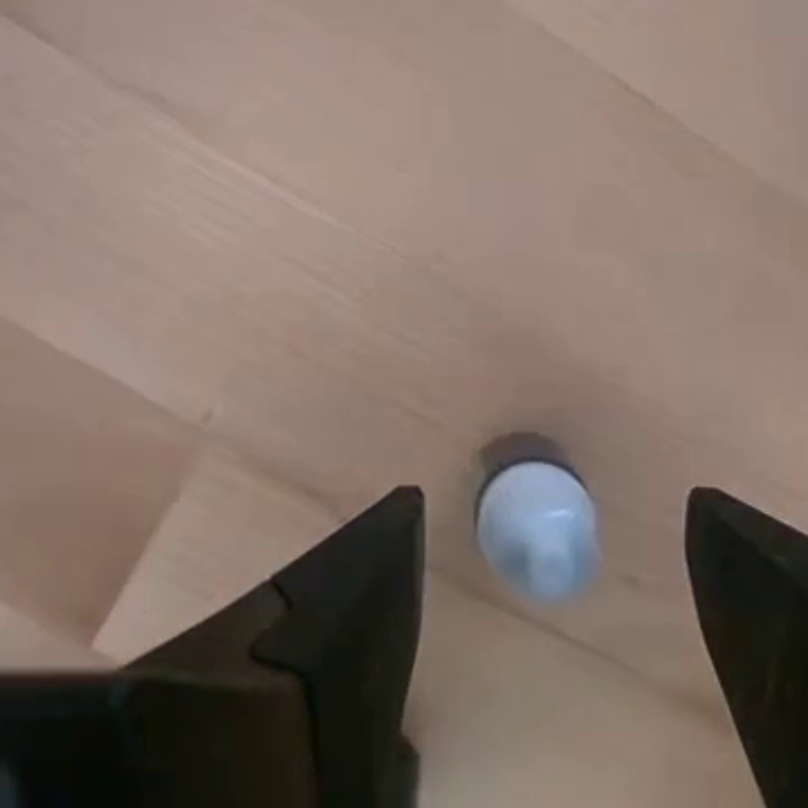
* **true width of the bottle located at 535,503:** 2 cm
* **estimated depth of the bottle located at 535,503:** 12 cm
